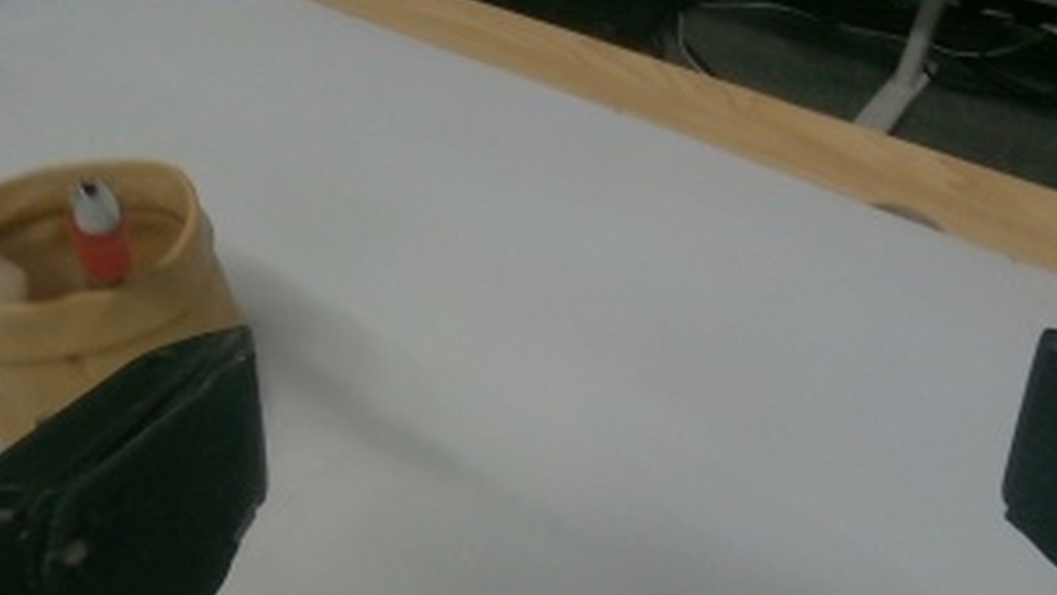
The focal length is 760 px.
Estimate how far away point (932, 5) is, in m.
1.48
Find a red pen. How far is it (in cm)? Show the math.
Position in the image: (96, 225)
Opposite edges: (71, 239), (125, 225)
Apparent span = √((125 - 71)² + (239 - 225)²) = 56 px
True span ≈ 1.3 cm
Depth = focal length × true span / apparent span = 760 × 1.3 / 56 = 17.6 cm
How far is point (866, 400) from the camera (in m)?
0.28
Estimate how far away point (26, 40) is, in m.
0.45
